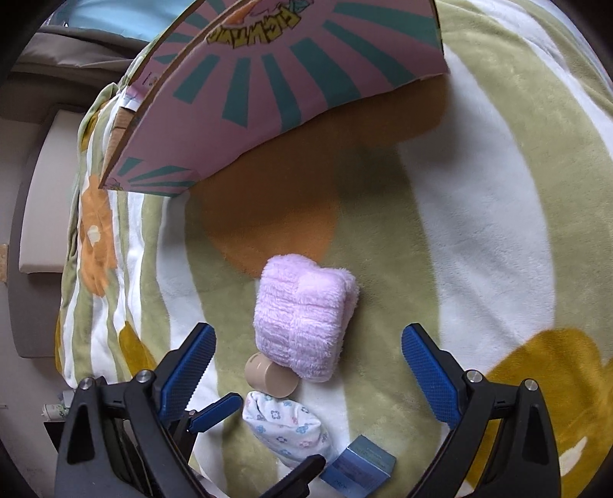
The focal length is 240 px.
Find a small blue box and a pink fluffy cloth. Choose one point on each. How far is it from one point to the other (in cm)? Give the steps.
Small blue box: pixel (360, 457), depth ≈ 10.6 cm
Pink fluffy cloth: pixel (305, 305), depth ≈ 11.1 cm
Offset across the image ≈ 10.8 cm
Depth offset = 11.1 − 10.6 = 0.5 cm
Straight-line distance = √(offset across the image² + depth offset²) = √(10.8² + 0.5²) = 10.8 cm
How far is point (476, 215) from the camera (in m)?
0.084
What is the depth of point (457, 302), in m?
0.091
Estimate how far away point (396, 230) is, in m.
0.113
